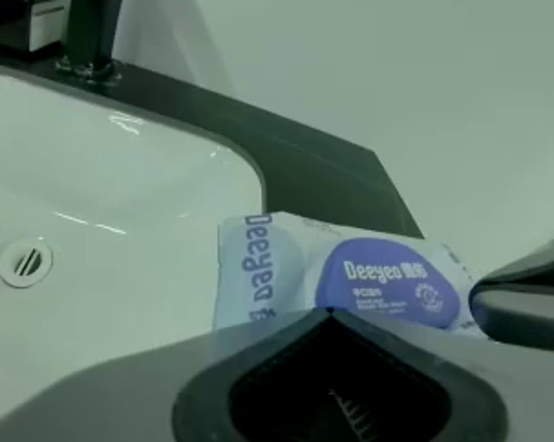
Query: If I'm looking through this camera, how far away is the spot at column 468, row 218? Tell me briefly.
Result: Somewhere near 53.1 centimeters.
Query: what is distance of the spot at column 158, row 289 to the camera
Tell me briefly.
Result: Maybe 28.9 centimeters.
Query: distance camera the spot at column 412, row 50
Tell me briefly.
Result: Roughly 28.7 centimeters.
